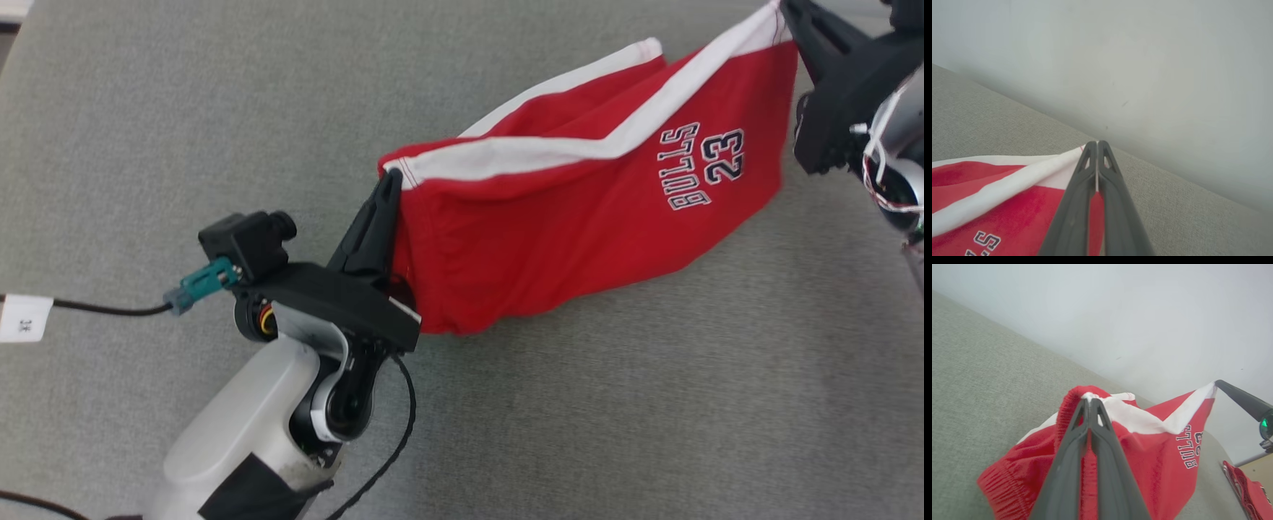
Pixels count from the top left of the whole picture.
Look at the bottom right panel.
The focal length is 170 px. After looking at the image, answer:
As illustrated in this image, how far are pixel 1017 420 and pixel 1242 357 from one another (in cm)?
66.4

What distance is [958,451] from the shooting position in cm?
11.9

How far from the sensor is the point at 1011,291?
36.5cm

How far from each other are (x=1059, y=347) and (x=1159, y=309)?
267 millimetres

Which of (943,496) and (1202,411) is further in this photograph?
(1202,411)

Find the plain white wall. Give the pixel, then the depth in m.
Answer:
(1144, 317), 0.443 m

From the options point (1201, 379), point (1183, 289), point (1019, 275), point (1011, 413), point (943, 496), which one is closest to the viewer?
point (943, 496)

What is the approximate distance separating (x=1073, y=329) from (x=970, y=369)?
0.31 m

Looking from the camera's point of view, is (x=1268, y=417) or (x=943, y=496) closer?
(x=943, y=496)

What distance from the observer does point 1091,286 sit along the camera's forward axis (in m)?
0.38

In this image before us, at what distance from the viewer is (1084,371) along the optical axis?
1.096 feet

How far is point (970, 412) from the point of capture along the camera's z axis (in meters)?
0.14

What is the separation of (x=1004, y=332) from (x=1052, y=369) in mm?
97

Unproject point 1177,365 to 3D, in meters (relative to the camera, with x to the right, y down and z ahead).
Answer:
(0.230, -0.081, 0.553)

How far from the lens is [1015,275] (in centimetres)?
34.8

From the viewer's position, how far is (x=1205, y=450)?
0.44m

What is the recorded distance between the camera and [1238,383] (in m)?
0.63

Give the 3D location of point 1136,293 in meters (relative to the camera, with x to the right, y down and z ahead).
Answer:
(0.077, -0.224, 0.403)
